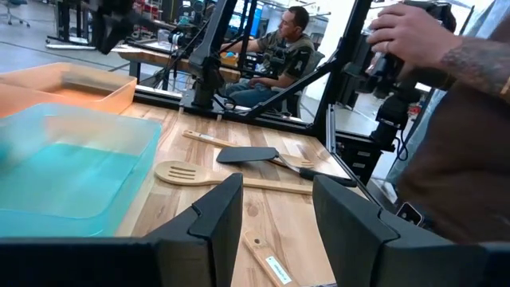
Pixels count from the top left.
After rotating the frame by 180°, which direction from the wooden handle at <260, 250>, right or left, would you look to find the slotted wooden spatula at <178, 172>?
Answer: right
Is a rightward move in the image the correct choice for getting from the slotted wooden spatula at <178, 172> to the wooden handle at <260, 250>?
Answer: yes
